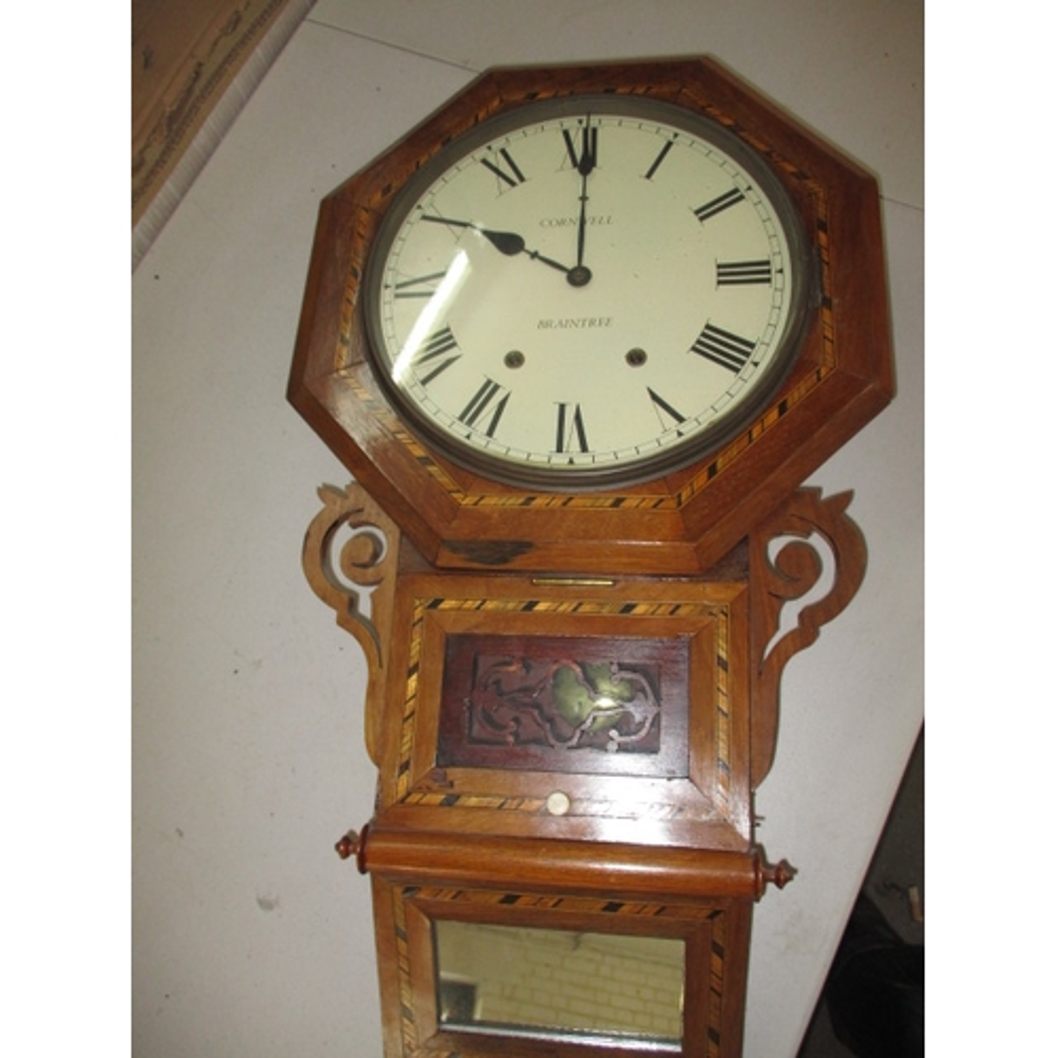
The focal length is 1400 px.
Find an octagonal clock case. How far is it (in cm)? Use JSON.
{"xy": [595, 318], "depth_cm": 100.4}
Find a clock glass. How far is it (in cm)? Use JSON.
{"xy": [587, 293], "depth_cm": 101.2}
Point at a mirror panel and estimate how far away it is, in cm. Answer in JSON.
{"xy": [559, 982], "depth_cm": 93.4}
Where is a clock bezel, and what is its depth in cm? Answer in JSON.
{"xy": [652, 458], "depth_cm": 95.7}
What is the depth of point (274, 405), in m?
1.13
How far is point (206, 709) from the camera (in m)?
1.09
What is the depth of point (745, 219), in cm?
99.8
